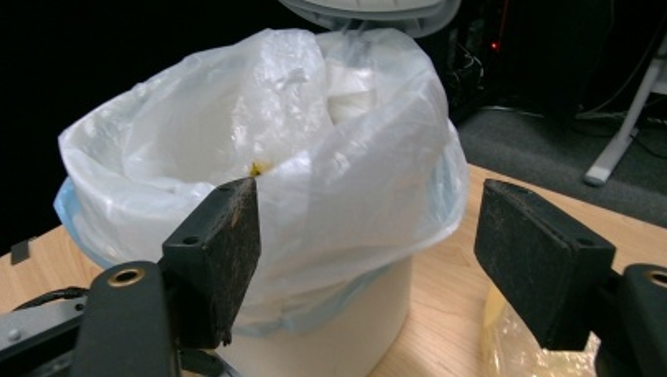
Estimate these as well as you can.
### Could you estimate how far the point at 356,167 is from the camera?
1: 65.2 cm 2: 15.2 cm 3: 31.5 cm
2

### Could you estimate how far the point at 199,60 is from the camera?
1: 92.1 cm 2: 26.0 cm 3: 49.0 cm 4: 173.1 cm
2

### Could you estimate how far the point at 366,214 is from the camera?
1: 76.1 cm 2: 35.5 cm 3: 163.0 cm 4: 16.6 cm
4

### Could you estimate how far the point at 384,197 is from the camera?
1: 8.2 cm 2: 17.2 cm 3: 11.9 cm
2

